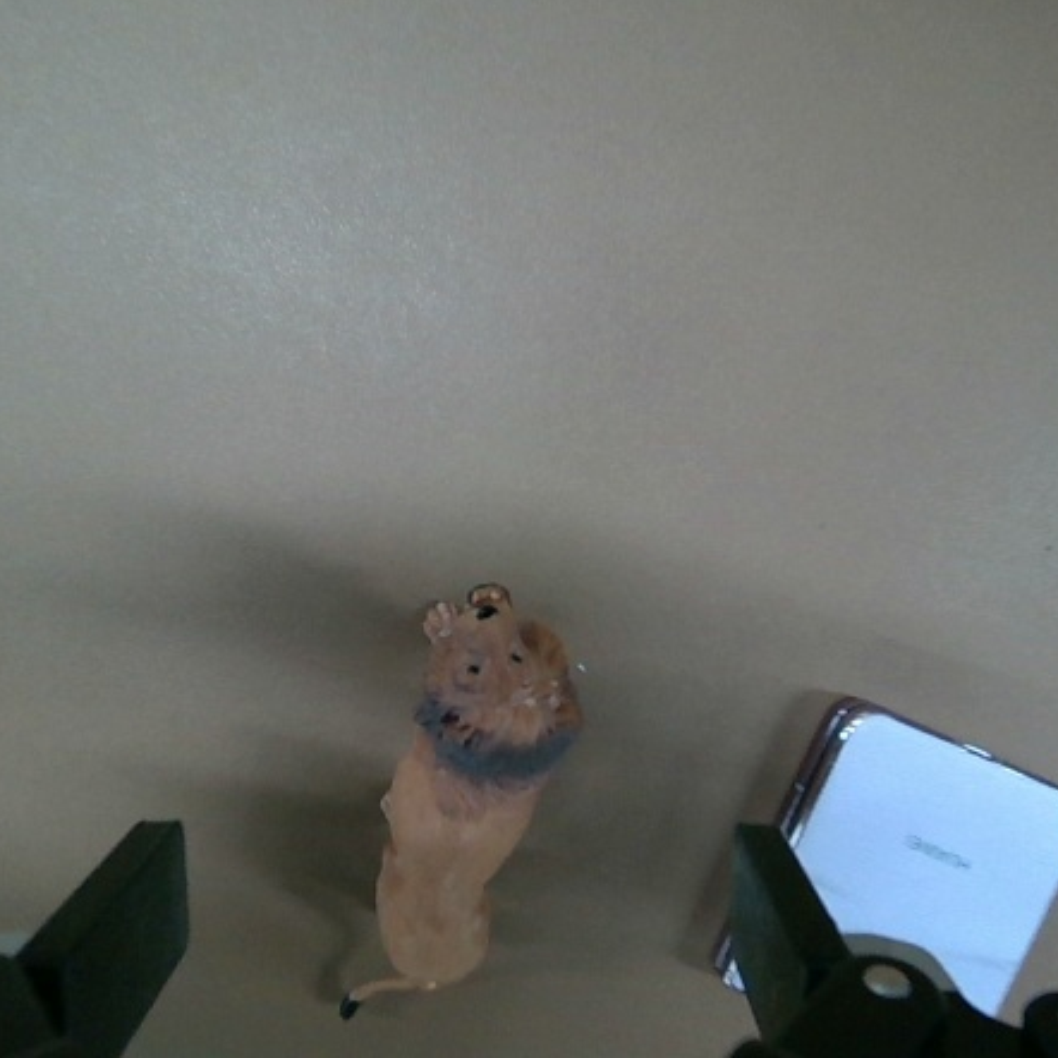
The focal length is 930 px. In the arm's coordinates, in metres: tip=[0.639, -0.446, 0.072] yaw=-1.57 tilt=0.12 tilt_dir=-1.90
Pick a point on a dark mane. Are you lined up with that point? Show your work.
Dark mane: at (508, 759)
Where the gripper would land: (455, 785)
Error right in the picture ≈ 0.010 m
Error up in the picture ≈ 0.008 m
Picture right, in the arm's axes = (cos(yaw), sin(yaw)) = (cos(-1.57), sin(-1.57)) = (0.001, -1.000)
Picture up, in the arm's axes = (-sin(yaw), cos(yaw)) = (1.000, 0.001)
Move = error right × picture right + error up × picture up = 0.010 × (0.001, -1.000) + 0.008 × (1.000, 0.001) = (0.008, -0.010) m
New position = tip + move = (0.639, -0.446) + (0.008, -0.010) = (0.647, -0.456) m
Distance to move = √(0.008² + (-0.010)²) = 0.013 m
Lined up (within 0.02 m)? 0.013 < 0.02, so yes
